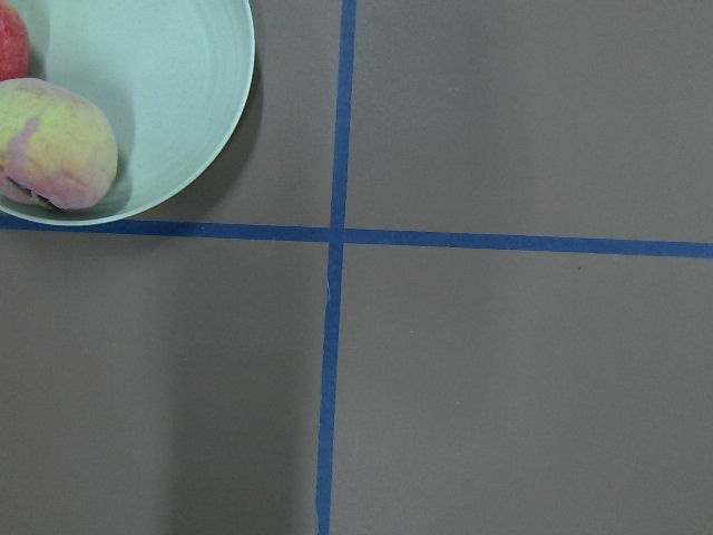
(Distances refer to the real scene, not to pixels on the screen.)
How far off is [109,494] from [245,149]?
25.9 cm

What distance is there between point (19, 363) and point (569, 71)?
442 millimetres

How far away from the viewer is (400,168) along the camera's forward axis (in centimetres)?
36.6

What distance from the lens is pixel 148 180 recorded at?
13.88 inches

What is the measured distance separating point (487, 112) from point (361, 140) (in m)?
0.092

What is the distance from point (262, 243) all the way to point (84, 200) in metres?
0.116

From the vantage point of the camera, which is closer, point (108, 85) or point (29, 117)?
point (29, 117)

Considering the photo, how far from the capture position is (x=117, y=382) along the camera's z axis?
1.178 feet

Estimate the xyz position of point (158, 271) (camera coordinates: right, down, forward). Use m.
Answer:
(-0.140, 0.004, 0.363)

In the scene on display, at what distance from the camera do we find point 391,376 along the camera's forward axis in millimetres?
360

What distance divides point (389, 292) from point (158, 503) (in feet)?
0.711

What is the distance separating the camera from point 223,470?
0.357 m

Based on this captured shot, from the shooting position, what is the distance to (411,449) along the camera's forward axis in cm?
35.8

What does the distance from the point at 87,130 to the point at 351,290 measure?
0.194 metres

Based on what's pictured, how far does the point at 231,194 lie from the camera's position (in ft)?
1.197

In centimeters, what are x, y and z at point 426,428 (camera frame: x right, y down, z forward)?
(4.8, 11.4, 35.8)

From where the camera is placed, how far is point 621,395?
359 millimetres

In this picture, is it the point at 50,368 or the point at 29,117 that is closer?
the point at 29,117

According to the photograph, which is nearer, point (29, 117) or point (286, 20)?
point (29, 117)

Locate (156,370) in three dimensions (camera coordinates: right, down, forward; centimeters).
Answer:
(-14.0, 7.3, 36.0)

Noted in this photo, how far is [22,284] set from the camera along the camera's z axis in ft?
1.189
